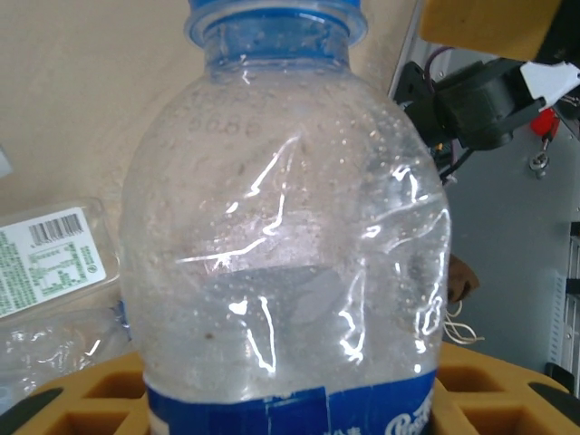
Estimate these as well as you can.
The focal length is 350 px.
Query: So is the point at (499, 250) further from the camera than 800 millimetres, would you say? (yes/no)
Result: no
Query: depth from camera for the point at (269, 139)
(in mm)
Result: 52
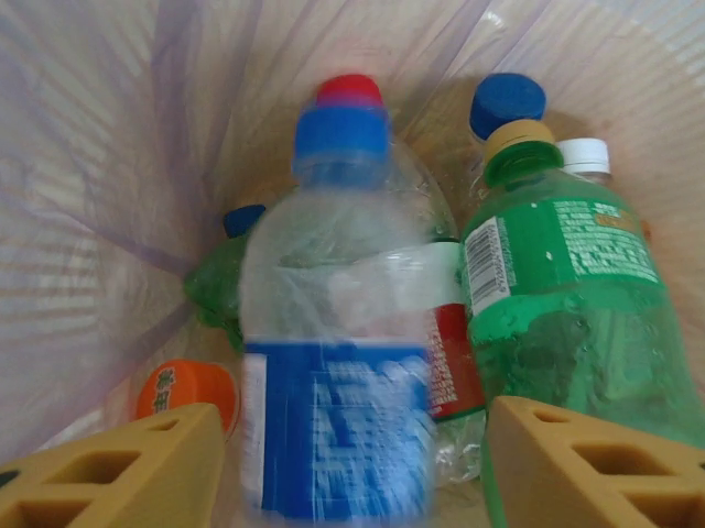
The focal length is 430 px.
Query: So is the point at (624, 118) further from the camera than 100 millimetres, would you say? (yes/no)
Result: yes
Query: depth from camera for the point at (373, 22)
(in mm)
Result: 155
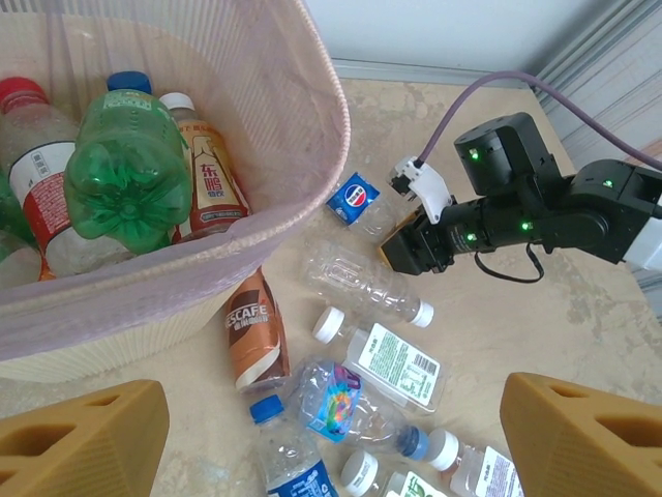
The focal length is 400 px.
Query: So is the point at (538, 372) further from the camera than 400 millimetres, would you say? (yes/no)
Result: yes
Query: depth from camera for the point at (319, 369)
(in mm)
Result: 404
